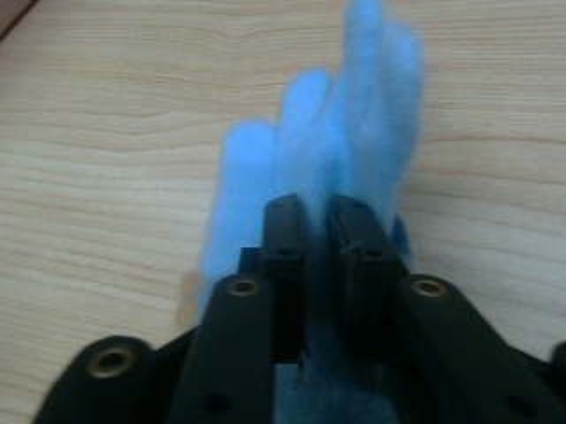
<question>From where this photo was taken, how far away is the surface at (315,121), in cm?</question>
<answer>approx. 10.8 cm</answer>
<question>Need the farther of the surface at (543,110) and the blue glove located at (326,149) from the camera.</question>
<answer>the surface at (543,110)</answer>
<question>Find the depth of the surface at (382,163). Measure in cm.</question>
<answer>approx. 9.6 cm</answer>
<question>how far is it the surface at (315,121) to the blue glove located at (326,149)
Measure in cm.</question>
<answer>approx. 1.4 cm</answer>
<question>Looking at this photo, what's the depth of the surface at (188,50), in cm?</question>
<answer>approx. 18.1 cm</answer>
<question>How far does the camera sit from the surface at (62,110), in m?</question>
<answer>approx. 0.179 m</answer>
